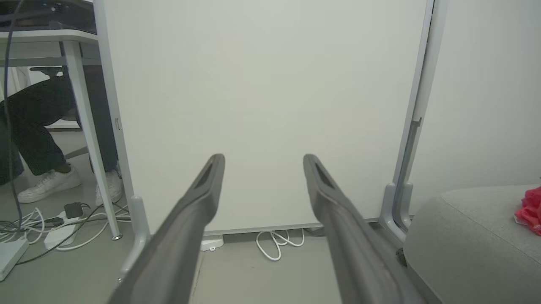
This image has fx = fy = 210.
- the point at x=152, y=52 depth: 57.8 cm.
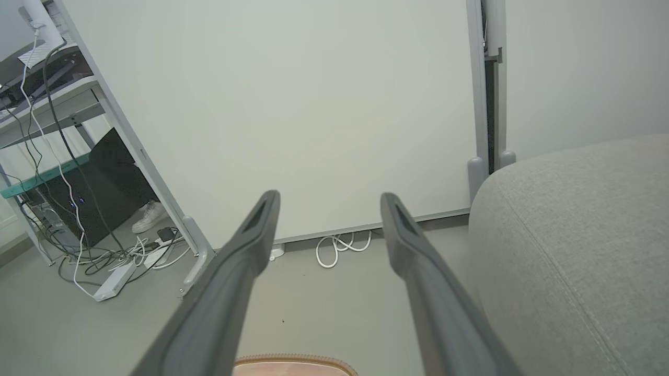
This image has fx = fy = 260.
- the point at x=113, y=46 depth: 65.4 cm.
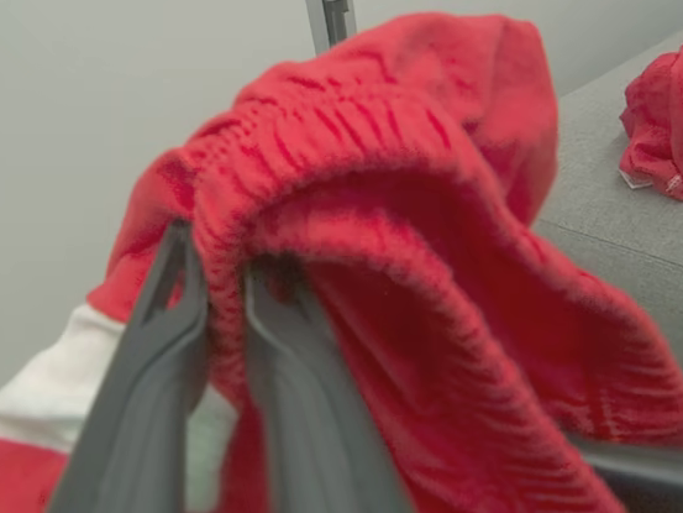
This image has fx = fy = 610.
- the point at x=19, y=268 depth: 60.2 cm.
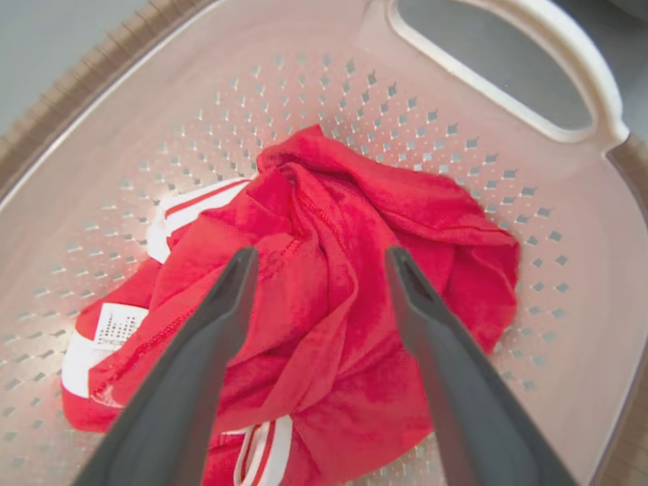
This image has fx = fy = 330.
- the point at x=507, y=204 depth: 17.2 cm.
